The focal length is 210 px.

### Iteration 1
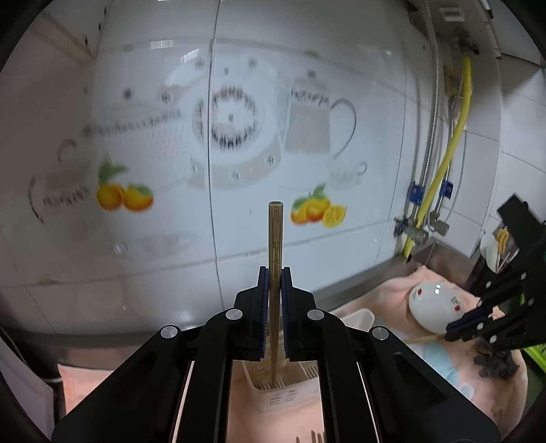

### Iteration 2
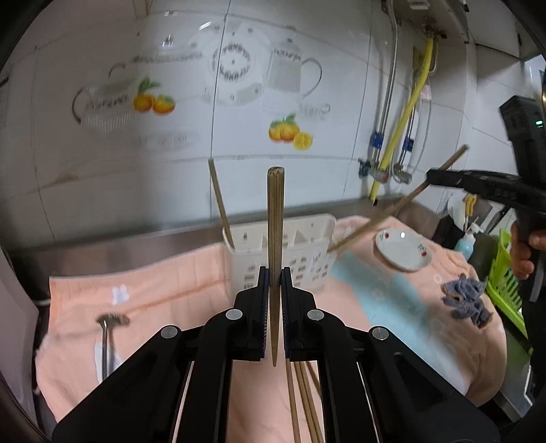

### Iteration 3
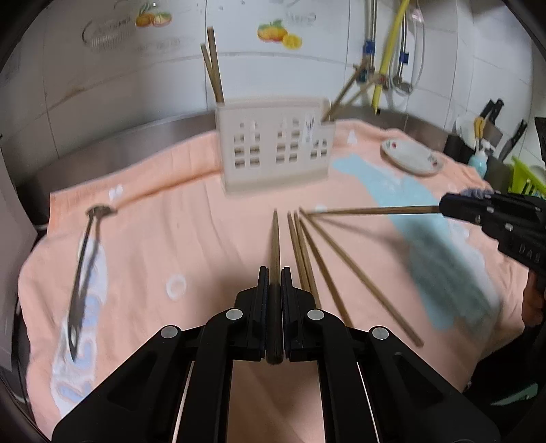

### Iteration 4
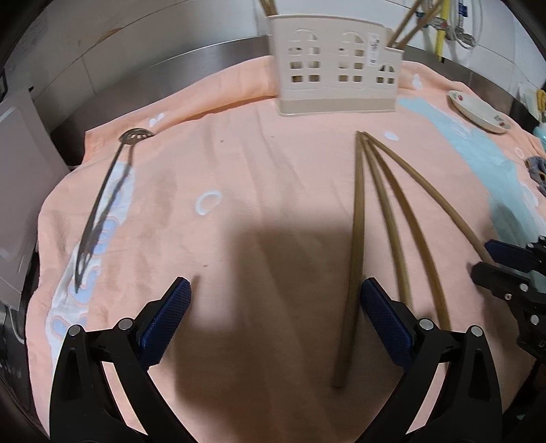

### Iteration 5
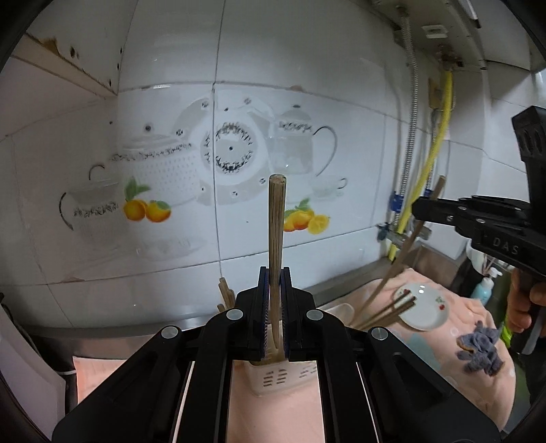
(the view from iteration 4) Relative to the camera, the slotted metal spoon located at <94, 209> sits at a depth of 6.5 in.
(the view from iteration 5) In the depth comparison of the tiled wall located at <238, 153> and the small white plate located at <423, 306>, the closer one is the tiled wall.
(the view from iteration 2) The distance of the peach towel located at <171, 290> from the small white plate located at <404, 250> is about 23.6 in.
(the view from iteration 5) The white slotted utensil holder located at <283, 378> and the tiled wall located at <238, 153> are 13.5 in apart.
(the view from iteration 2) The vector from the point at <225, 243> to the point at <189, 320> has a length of 6.1 in.
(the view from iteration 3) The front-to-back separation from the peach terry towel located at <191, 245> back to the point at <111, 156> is 1.5 in.
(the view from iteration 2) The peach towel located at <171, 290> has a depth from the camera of 12.5 in.
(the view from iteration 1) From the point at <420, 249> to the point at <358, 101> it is 17.8 in.
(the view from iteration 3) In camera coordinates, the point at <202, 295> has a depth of 7.5 in.
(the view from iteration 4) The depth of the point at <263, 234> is 5.6 in.
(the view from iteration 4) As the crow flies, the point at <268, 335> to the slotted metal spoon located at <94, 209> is 8.5 in.
